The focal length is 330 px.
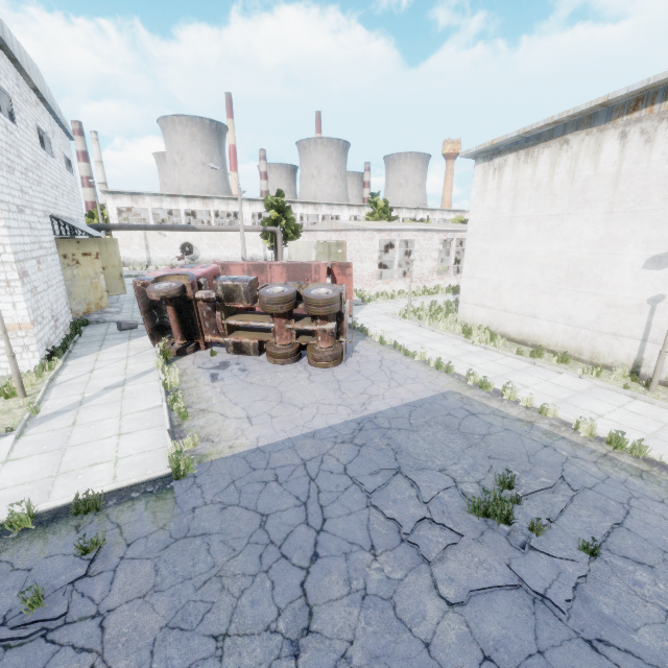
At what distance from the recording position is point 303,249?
107 ft

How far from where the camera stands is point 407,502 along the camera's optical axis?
19.1 ft

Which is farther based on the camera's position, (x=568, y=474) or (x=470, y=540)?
(x=568, y=474)

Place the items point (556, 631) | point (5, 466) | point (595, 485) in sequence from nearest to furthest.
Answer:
point (556, 631) < point (595, 485) < point (5, 466)

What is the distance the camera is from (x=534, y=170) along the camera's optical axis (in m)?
13.0

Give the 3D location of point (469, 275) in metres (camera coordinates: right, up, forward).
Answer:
(6.59, 2.87, 16.28)

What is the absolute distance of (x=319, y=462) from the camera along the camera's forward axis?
22.7ft

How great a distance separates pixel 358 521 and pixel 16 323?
12.5m

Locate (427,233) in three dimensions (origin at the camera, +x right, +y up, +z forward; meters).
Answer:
(7.65, 8.25, 27.36)

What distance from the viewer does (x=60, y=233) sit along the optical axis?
55.4 feet

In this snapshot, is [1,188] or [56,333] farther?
[56,333]

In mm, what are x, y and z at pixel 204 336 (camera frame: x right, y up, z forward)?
(-5207, -105, 13383)

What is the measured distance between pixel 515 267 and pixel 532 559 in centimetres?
1218

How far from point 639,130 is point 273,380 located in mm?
13657

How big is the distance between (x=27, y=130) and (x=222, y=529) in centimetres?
1830

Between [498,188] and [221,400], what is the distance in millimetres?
13994

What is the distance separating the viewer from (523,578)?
452 cm

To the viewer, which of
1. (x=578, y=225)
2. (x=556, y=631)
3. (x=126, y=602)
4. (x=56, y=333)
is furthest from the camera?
(x=56, y=333)

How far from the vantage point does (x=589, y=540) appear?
501cm

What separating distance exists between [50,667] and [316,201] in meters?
59.2

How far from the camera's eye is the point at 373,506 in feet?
19.0

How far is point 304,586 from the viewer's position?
4.48 meters
